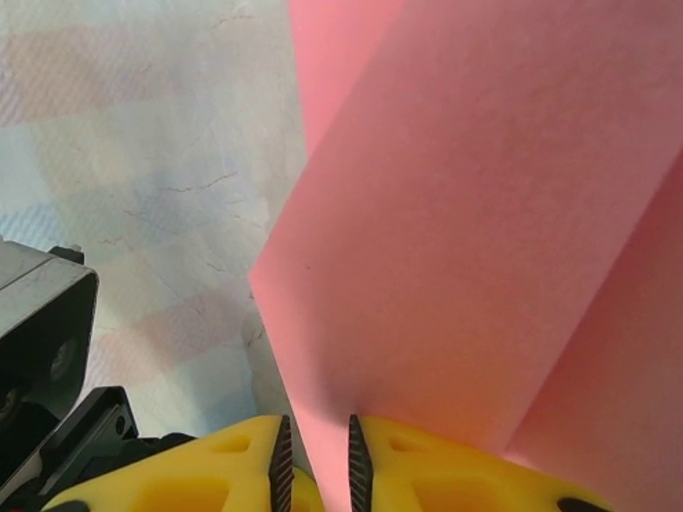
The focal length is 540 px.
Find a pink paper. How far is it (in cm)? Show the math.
Position in the image: (500, 146)
Endpoints: (343, 107), (610, 264)
Size in the image = sqrt((610 - 343)^2 + (264 - 107)^2) = 310 px
Physical size: about 4.0 cm
Depth = focal length * physical size / size in the image = 540 * 4.0 / 310 = 7.0 cm
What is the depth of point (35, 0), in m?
0.203
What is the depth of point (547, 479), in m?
0.066
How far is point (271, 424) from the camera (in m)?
0.083
